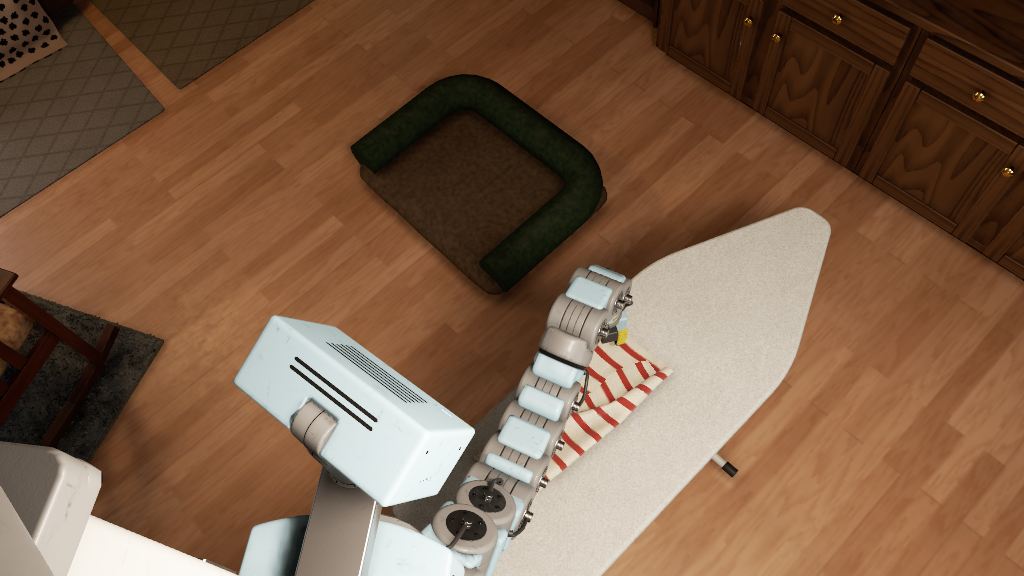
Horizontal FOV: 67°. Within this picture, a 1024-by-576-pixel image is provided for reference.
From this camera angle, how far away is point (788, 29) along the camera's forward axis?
2.506 meters

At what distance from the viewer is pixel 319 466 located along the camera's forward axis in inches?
97.84

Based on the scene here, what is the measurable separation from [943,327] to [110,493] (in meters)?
2.736

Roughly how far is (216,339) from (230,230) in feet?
1.505

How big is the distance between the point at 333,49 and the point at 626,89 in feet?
4.205

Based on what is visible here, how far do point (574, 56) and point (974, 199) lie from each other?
5.225 ft

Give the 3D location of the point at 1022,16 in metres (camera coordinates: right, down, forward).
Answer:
(1.356, -0.721, 2.074)

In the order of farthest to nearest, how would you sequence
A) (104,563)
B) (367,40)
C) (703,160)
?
1. (367,40)
2. (703,160)
3. (104,563)

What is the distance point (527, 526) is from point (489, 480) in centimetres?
36.7

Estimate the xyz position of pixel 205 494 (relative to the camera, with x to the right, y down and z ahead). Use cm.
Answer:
(-97.1, 65.4, 247.3)

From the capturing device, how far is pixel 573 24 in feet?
10.938

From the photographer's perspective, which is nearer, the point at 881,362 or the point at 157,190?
the point at 881,362

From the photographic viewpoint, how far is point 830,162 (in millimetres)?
2878

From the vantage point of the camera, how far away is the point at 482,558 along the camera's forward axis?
101.7cm

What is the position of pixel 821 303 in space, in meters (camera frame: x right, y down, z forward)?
(1.033, 0.052, 2.607)

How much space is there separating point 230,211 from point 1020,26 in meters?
2.634

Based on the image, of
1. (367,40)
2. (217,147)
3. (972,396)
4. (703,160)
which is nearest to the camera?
(972,396)

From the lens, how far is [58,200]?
311.0 centimetres

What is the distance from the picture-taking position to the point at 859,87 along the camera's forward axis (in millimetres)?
2453

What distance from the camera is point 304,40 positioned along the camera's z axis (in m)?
3.429

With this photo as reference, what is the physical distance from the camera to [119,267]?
2.926m

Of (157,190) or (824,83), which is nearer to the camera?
(824,83)

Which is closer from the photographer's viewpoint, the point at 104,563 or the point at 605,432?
the point at 104,563
